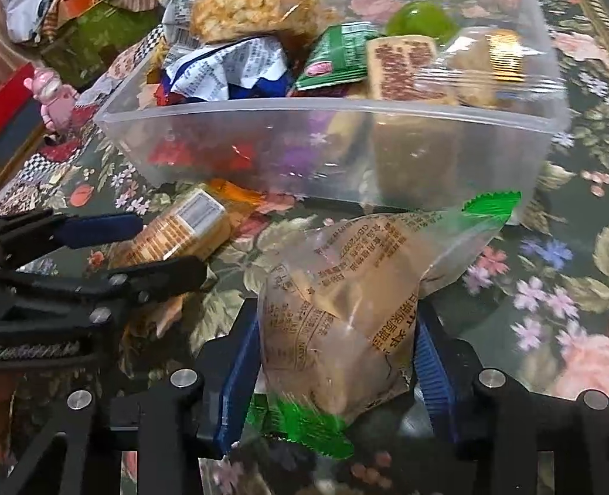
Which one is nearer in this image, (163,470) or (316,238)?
(163,470)

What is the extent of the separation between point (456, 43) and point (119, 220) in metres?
0.21

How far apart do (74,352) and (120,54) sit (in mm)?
1188

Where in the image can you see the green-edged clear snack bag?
(345, 308)

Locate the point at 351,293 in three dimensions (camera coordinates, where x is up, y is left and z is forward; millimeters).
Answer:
(-14, -14, 109)

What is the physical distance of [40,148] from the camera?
801 mm

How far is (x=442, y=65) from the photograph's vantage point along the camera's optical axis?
0.407 feet

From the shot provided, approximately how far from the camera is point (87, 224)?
0.19m

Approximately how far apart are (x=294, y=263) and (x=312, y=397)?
44 millimetres

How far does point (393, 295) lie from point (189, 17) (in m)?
0.22

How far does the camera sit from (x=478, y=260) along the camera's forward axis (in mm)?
149

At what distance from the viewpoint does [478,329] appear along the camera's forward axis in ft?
0.43

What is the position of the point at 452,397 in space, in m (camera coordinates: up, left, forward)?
(-0.035, -0.033, 0.072)

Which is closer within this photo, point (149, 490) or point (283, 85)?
point (149, 490)

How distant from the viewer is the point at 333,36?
7.54 inches

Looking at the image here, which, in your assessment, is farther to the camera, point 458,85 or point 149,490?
point 458,85

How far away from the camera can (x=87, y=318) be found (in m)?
0.11

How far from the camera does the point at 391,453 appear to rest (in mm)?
115
